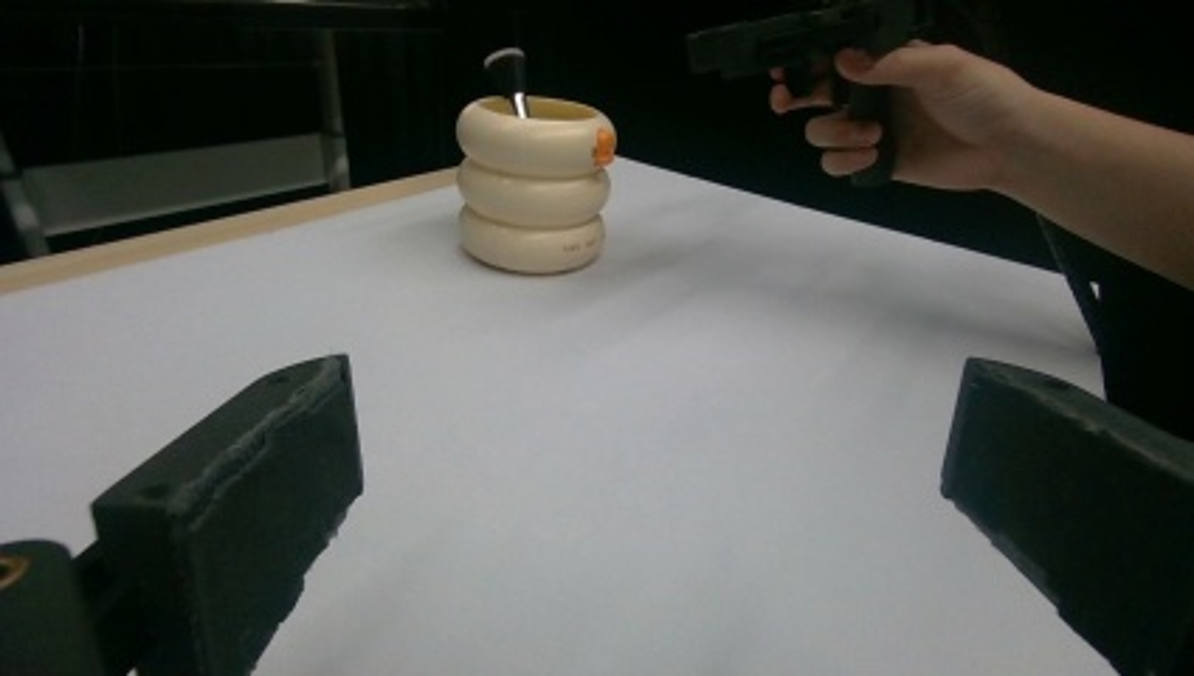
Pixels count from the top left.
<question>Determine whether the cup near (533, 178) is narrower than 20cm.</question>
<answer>yes</answer>
